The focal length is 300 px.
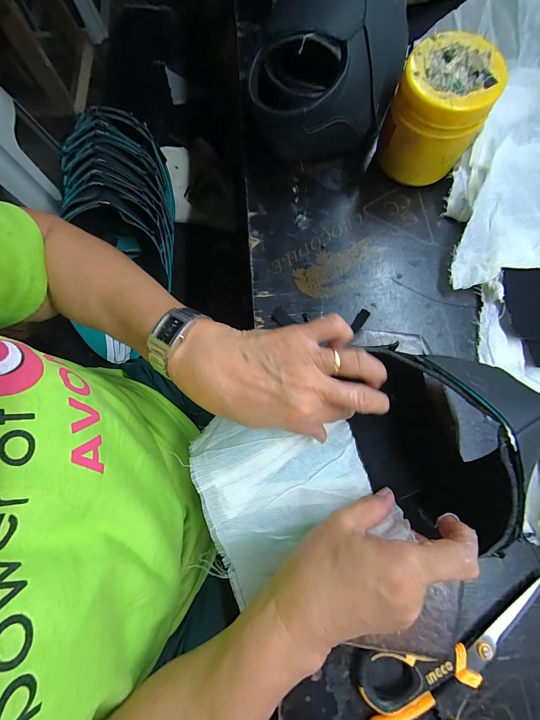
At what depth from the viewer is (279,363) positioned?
0.204 meters

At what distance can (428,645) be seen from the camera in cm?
24.4

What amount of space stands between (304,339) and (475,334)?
0.722 feet

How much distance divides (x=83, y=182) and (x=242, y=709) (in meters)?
0.641

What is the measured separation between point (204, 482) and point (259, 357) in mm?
135

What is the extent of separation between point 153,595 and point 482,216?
46.8 cm

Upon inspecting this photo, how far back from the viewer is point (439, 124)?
0.276 meters

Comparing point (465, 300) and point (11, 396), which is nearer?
point (11, 396)

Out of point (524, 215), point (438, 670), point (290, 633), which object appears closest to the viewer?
point (290, 633)

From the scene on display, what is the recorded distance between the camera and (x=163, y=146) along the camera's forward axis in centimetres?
64.3

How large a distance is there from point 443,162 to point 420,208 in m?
0.047

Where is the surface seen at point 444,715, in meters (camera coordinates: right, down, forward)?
(0.140, 0.285, 0.236)

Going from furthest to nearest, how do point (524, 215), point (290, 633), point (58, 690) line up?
point (524, 215), point (290, 633), point (58, 690)

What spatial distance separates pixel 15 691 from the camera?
13.1cm

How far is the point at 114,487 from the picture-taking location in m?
0.213

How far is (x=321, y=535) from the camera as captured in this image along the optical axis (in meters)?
0.209

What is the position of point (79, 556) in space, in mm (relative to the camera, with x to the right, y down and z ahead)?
(-118, 122, 183)

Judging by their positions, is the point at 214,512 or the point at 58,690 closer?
the point at 58,690

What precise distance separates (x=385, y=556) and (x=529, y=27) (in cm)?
53.9

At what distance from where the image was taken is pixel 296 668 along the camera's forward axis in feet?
0.620

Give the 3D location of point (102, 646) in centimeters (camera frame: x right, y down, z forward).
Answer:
(-10.1, 17.2, 17.8)

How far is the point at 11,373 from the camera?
18.1 cm

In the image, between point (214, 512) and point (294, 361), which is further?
point (214, 512)
